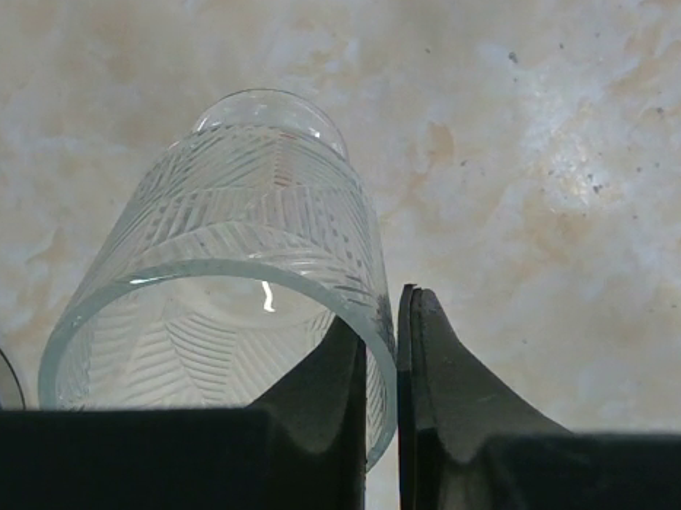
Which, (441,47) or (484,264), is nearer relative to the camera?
(441,47)

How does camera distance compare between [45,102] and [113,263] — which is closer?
[113,263]

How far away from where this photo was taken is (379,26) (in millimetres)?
315

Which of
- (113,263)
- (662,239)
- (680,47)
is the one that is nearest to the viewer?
(113,263)

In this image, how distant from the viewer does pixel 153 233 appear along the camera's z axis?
0.123 meters

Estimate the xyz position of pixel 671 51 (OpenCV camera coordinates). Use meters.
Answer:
(0.172, -0.106, 0.309)

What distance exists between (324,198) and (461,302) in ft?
0.713

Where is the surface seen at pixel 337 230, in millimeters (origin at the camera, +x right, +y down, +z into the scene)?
(0, -5, 134)

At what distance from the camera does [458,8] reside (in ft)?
1.018

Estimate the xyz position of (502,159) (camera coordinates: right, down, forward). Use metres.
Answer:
(0.086, -0.051, 0.326)

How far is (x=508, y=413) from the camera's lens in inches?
3.13

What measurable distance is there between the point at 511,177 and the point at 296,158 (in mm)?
203

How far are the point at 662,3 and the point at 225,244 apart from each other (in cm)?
29.4

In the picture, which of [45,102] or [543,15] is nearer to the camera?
[543,15]

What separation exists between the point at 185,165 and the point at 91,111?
217 mm

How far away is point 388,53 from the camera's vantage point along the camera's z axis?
1.042 feet

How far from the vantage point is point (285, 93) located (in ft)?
1.065

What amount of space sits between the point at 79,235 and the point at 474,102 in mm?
221

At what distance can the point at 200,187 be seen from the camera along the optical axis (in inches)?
5.27

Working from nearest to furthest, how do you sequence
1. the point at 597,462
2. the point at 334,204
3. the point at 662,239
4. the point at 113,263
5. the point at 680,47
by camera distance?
the point at 597,462
the point at 113,263
the point at 334,204
the point at 680,47
the point at 662,239

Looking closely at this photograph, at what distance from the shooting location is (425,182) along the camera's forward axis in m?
0.331

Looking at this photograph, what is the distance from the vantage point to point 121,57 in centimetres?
32.5

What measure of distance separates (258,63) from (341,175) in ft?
0.605
